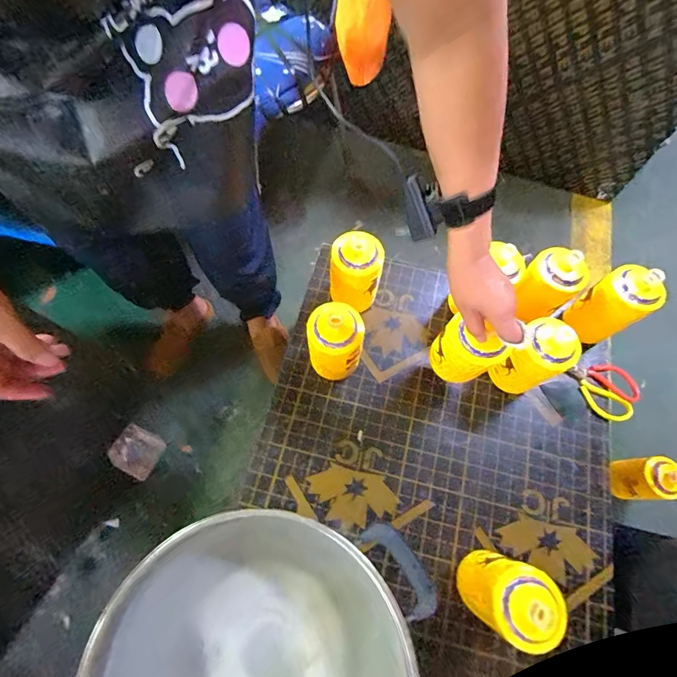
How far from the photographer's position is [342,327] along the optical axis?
0.576 metres

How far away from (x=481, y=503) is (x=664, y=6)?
1.260 meters

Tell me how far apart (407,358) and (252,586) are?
1.485 ft

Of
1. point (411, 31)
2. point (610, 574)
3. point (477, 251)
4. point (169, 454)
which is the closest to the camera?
point (411, 31)

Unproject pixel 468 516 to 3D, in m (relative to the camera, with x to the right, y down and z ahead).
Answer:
(0.220, 0.300, 0.646)

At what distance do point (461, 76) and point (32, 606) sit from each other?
1266 mm

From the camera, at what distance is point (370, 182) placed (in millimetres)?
1297

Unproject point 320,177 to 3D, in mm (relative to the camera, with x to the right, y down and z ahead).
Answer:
(-64, -555, 1325)

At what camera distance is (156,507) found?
38.90 inches

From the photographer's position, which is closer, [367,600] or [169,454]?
[367,600]

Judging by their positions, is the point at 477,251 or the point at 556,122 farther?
the point at 556,122

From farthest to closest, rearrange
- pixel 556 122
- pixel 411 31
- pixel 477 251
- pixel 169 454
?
pixel 556 122, pixel 169 454, pixel 477 251, pixel 411 31

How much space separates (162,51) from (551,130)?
130.2 cm

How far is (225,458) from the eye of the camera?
0.980 metres

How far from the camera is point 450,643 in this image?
0.586 m

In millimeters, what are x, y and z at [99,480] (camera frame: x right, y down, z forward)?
(-599, 356, 962)

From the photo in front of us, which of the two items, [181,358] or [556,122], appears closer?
[181,358]

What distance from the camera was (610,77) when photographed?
3.336 ft

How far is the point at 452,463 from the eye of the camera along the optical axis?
67.5 centimetres

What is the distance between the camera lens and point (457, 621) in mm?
594

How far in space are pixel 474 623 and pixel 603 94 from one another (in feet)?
4.316

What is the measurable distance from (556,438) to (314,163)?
1110mm

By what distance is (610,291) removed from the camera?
2.174ft
